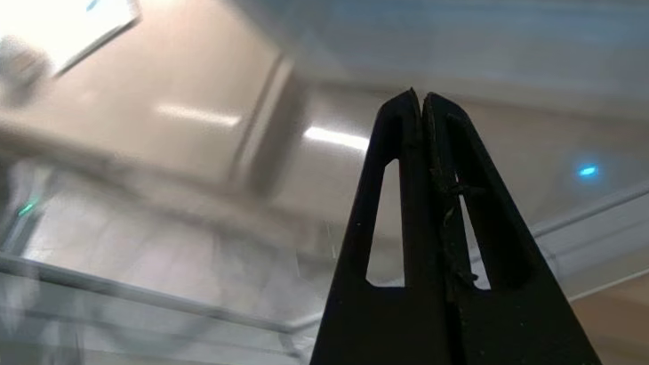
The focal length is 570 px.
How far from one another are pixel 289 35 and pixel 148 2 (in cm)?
33.7

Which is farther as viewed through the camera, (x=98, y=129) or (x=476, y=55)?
(x=98, y=129)

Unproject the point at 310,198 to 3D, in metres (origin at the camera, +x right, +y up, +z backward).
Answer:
(-0.011, -0.013, -0.488)

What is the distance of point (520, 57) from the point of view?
0.382 m

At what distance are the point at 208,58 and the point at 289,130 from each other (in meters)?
0.158

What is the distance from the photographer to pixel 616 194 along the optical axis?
1.184 feet

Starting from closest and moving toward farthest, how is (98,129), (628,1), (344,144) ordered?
1. (628,1)
2. (344,144)
3. (98,129)

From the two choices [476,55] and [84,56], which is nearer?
[476,55]

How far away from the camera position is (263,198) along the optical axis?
501 millimetres

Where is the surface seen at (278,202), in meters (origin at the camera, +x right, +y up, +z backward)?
(-0.038, -0.016, -0.502)

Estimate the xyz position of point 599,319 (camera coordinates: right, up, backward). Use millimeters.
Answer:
(175, -87, -363)

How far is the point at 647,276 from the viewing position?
347 mm

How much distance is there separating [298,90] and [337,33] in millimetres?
69

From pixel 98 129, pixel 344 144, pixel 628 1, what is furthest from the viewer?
pixel 98 129

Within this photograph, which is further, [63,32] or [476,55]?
[63,32]

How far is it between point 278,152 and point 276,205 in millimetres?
45

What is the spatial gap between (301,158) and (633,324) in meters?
0.283

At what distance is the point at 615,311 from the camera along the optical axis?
355 millimetres

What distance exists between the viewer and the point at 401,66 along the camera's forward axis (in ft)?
1.403

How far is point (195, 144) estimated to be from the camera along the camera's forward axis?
573 millimetres

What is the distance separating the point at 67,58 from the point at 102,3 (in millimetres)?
82

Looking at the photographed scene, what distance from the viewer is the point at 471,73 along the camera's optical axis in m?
0.397

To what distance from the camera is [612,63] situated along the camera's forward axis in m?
0.346
